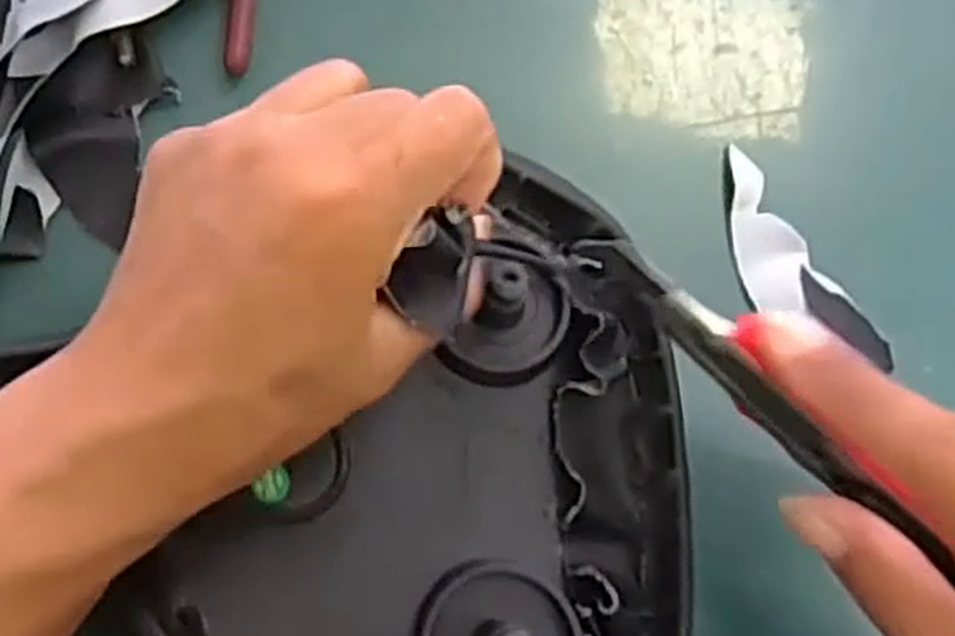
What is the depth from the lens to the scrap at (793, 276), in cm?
33.9
